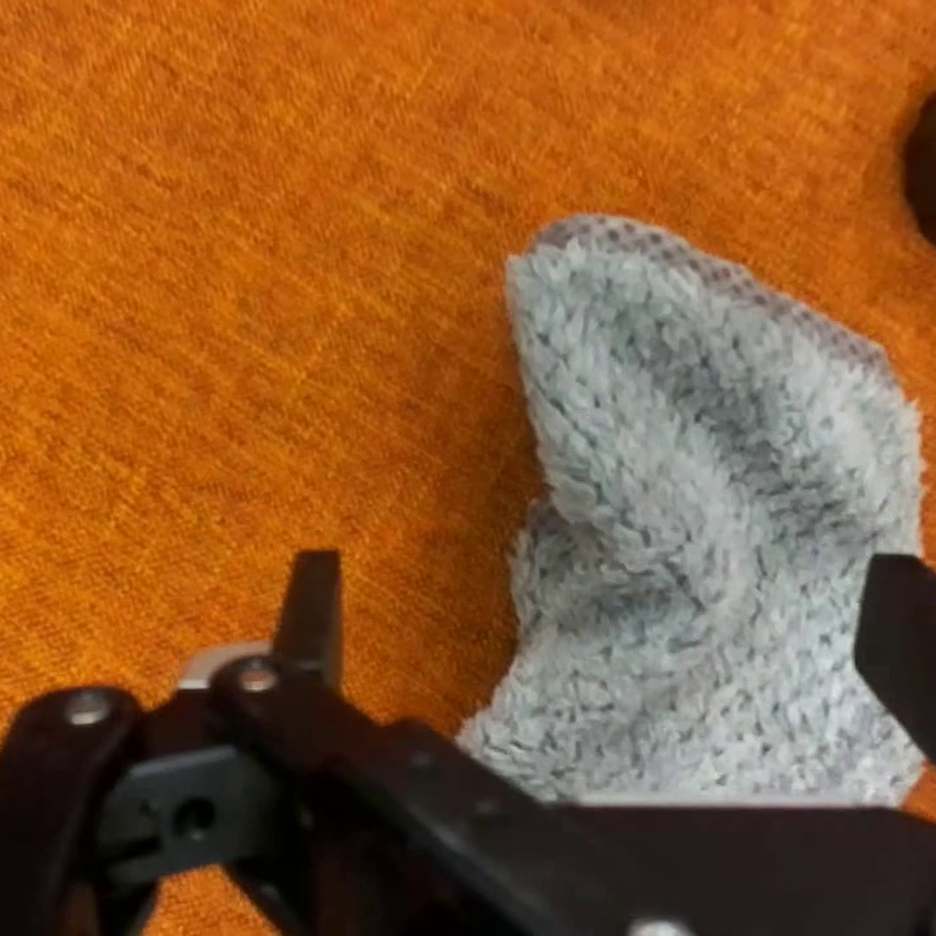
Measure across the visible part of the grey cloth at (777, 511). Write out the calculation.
Physical size ~ 8.6 cm
Edge pixels: (531, 508), (920, 513)
Size in pixels = sqrt((920 - 531)**2 + (513 - 508)**2) = 389 px
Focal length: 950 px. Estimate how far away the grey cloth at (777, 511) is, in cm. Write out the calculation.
Distance = focal length * physical size / size in pixels = 950 * 8.6 / 389 = 21.0 cm
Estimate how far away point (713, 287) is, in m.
0.193
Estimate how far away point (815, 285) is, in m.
0.234
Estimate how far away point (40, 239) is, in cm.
23.9
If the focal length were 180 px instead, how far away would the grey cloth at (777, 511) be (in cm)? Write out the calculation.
Distance = focal length * physical size / size in pixels = 180 * 8.6 / 389 = 4.0 cm
